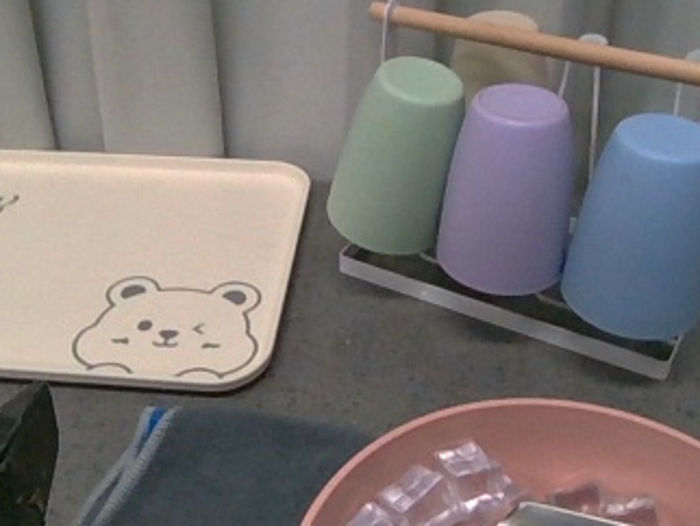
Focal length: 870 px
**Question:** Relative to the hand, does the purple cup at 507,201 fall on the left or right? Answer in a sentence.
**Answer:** Measured against the claw, the purple cup at 507,201 lies right.

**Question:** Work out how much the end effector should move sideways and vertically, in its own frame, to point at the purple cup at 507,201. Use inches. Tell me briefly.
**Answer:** Move 3.6 inches to the right and 6.5 inches down.

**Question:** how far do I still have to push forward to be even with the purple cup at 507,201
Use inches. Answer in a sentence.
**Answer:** Counting only the direction the gripper points, the purple cup at 507,201 is ahead of the jaw tips by 13.4 inches.

